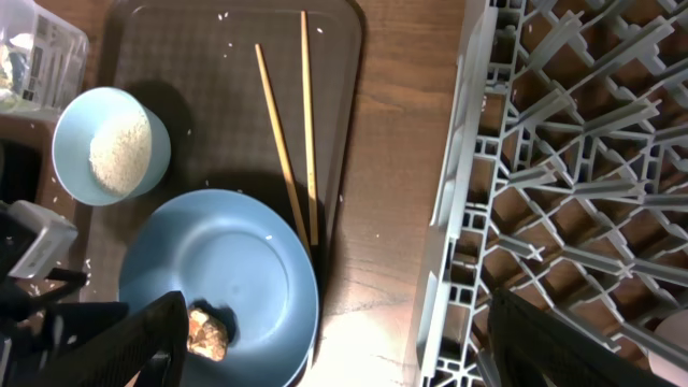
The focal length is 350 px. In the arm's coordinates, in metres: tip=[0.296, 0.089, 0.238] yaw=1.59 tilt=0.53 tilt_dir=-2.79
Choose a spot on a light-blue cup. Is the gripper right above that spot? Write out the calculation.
Light-blue cup: pixel (103, 103)
Spot straight below the gripper: (390, 246)
Offset right in the picture: about -0.298 m
Offset up in the picture: about 0.146 m
Picture right, in the arm's axes = (cos(yaw), sin(yaw)) = (cos(1.59), sin(1.59)) = (-0.019, 1.000)
Picture up, in the arm's axes = (-sin(yaw), cos(yaw)) = (-1.000, -0.019)
Move = offset right * picture right + offset up * picture up = -0.298 * (-0.019, 1.000) + 0.146 * (-1.000, -0.019) = (-0.140, -0.301) m
New position = tip + move = (0.296, 0.089) + (-0.140, -0.301) = (0.156, -0.212) m
Length of the move = sqrt((-0.140)^2 + (-0.301)^2) = 0.332 m
Lined up (within 0.02 m)? 0.332 >= 0.02, so no
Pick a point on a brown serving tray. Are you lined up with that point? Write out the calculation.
Brown serving tray: pixel (177, 58)
Spot straight below the gripper: (390, 246)
Offset right in the picture: about -0.233 m
Offset up in the picture: about 0.203 m
Picture right, in the arm's axes = (cos(yaw), sin(yaw)) = (cos(1.59), sin(1.59)) = (-0.019, 1.000)
Picture up, in the arm's axes = (-sin(yaw), cos(yaw)) = (-1.000, -0.019)
Move = offset right * picture right + offset up * picture up = -0.233 * (-0.019, 1.000) + 0.203 * (-1.000, -0.019) = (-0.199, -0.237) m
New position = tip + move = (0.296, 0.089) + (-0.199, -0.237) = (0.097, -0.148) m
Length of the move = sqrt((-0.199)^2 + (-0.237)^2) = 0.309 m
Lined up (within 0.02 m)? 0.309 >= 0.02, so no
